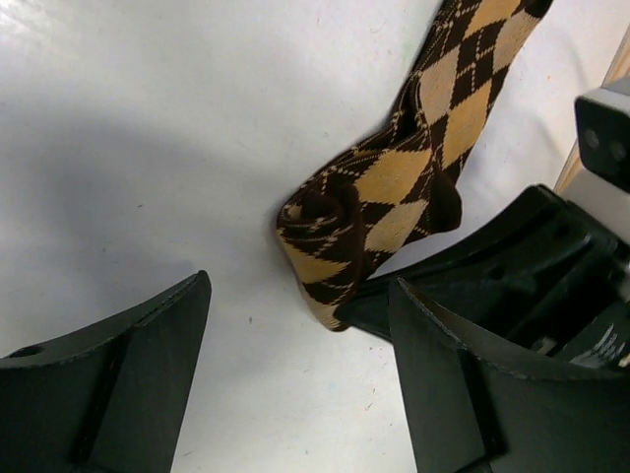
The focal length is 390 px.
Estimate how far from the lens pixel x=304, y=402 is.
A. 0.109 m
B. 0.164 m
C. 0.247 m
C
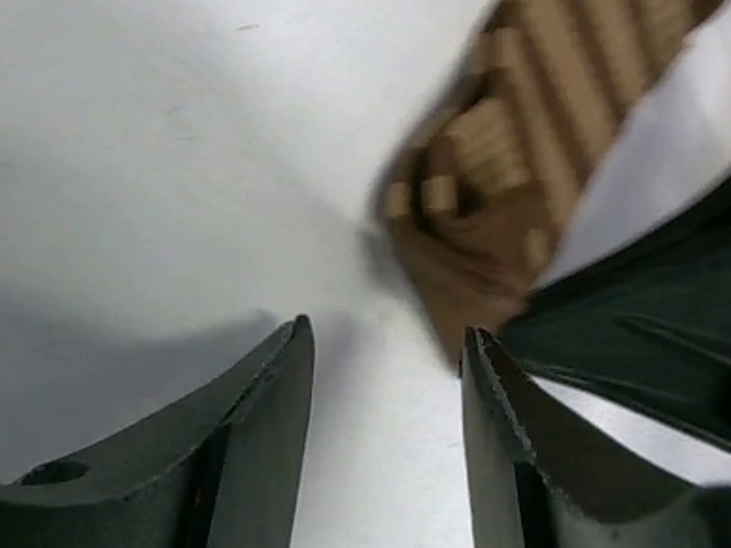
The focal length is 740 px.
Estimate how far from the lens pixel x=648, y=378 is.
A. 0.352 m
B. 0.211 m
B
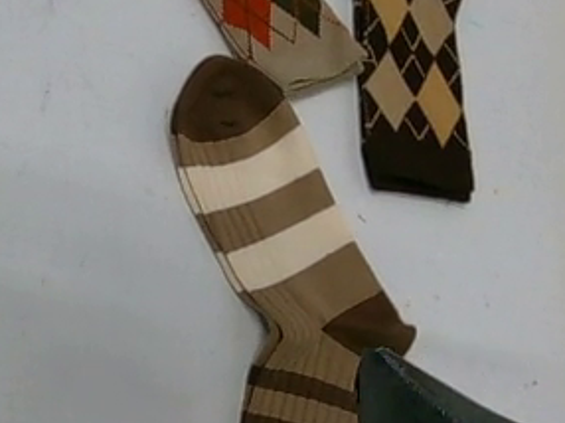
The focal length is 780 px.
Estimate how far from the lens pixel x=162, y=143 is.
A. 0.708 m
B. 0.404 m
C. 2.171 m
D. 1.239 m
B
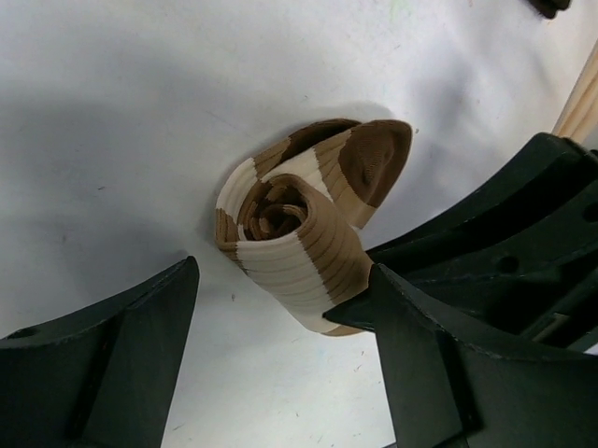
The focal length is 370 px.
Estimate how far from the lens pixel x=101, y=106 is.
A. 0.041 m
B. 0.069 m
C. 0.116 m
C
